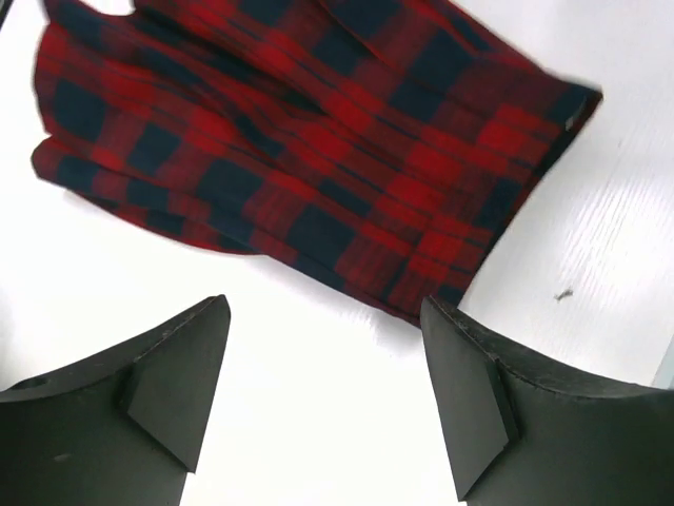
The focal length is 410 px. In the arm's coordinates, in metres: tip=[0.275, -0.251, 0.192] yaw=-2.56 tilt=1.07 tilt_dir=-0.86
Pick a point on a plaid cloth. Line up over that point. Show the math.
Plaid cloth: at (361, 142)
Going straight down, the gripper lands at: (387, 316)
Gap right in the picture ~ -0.010 m
Gap up in the picture ~ 0.125 m
Picture right, in the arm's axes = (cos(yaw), sin(yaw)) = (cos(-2.56), sin(-2.56)) = (-0.836, -0.549)
Picture up, in the arm's axes = (-sin(yaw), cos(yaw)) = (0.549, -0.836)
Move = gap right * picture right + gap up * picture up = -0.010 * (-0.836, -0.549) + 0.125 * (0.549, -0.836) = (0.077, -0.099) m
New position = tip + move = (0.275, -0.251) + (0.077, -0.099) = (0.352, -0.350) m
Length of the move = sqrt(0.077**2 + (-0.099)**2) = 0.125 m
Already lined up (within 0.02 m)? 0.125 >= 0.02, so no
